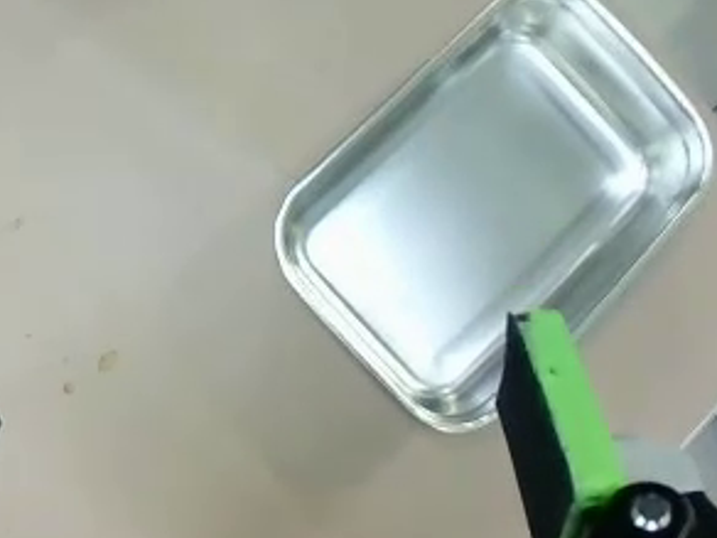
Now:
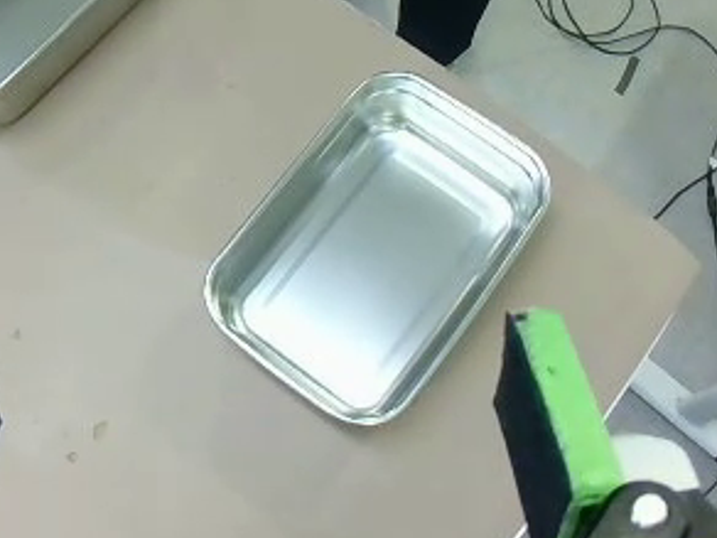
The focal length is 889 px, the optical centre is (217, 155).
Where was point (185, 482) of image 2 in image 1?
[204, 441]
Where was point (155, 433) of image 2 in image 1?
[177, 376]
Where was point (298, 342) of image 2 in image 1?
[368, 289]
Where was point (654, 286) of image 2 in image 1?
out of view
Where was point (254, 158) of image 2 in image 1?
[349, 42]
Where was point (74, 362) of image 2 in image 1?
[86, 270]
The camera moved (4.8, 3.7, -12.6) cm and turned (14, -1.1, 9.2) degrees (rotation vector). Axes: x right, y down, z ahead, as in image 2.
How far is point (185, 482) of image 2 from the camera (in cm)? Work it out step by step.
Match in image 1: (204, 441)
Lens distortion: too large to triangulate
Depth by eye ~ 47.5 cm
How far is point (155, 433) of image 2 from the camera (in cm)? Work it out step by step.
Match in image 1: (177, 376)
Lens distortion: too large to triangulate
Depth by eye ~ 48.8 cm
